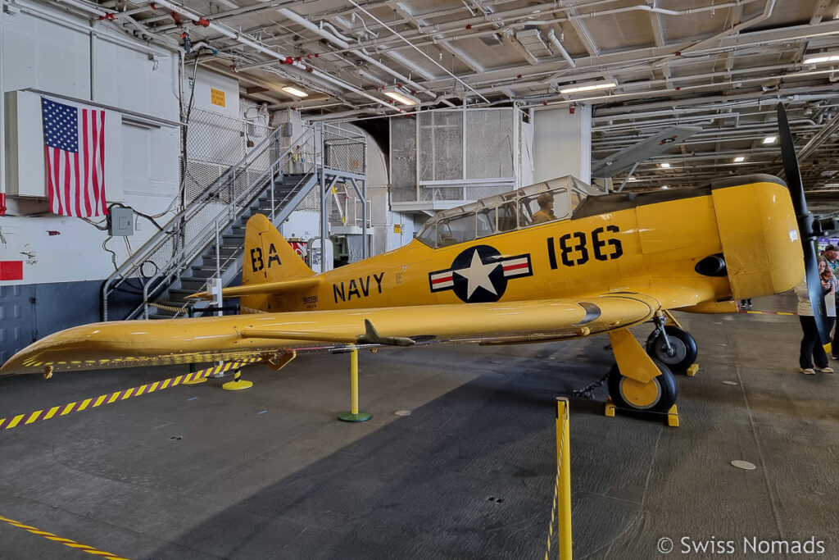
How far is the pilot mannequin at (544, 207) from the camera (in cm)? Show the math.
Edges: (544, 192), (544, 222)
True span ≈ 30.3 cm
Span in pixels = 222 − 192 = 30 px
Focal length ≈ 520 px
Depth = focal length × true span ÷ span in pixels = 520 × 30.3 ÷ 30 = 525.2 cm
